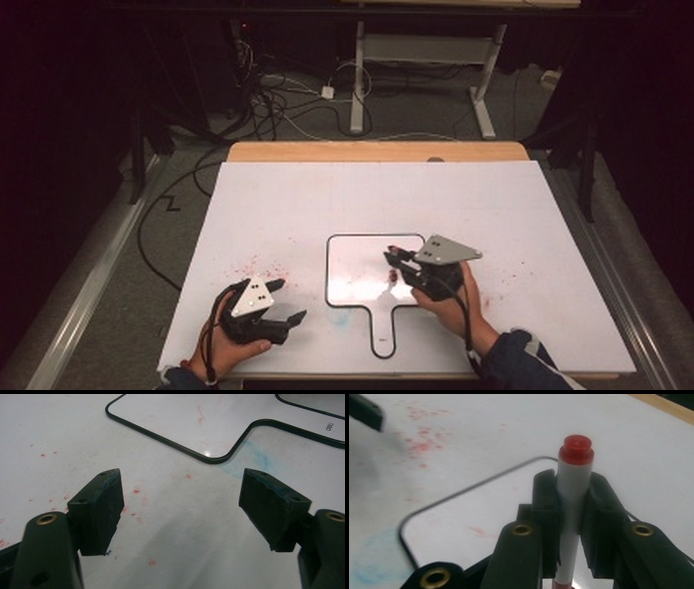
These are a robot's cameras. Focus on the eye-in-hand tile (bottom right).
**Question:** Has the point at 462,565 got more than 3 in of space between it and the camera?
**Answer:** Yes

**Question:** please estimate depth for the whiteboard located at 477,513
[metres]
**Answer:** 0.207 m

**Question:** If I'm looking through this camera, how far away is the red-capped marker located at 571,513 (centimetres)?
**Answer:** 9.2 cm

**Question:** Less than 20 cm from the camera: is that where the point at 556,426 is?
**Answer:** No

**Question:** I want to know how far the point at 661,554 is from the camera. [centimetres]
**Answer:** 5.9 cm

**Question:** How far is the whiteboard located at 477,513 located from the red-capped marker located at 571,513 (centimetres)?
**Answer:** 12.7 cm

